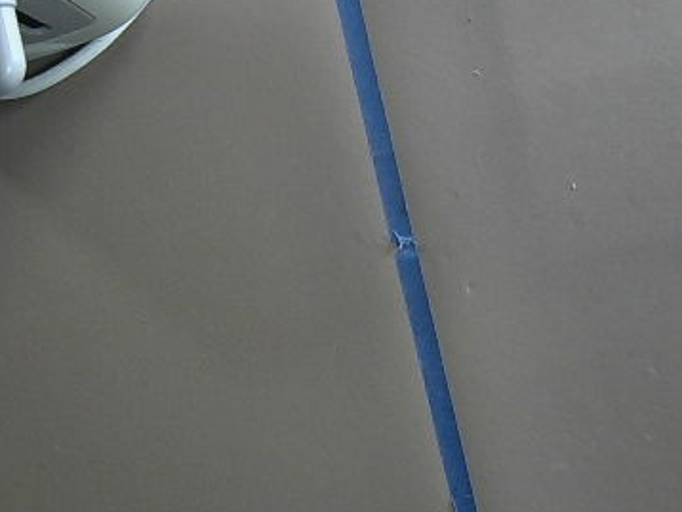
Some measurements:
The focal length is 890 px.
- Depth of the spot at pixel (530, 465) from the viewer? I need it in mm.
- About 393 mm.
- Estimate how far from the lens the spot at pixel (461, 158) is. I need it in mm.
- Depth: 383 mm.
- How far into the scene is the spot at pixel (67, 404), counting from the camera? I need it in mm.
- It's 391 mm away.
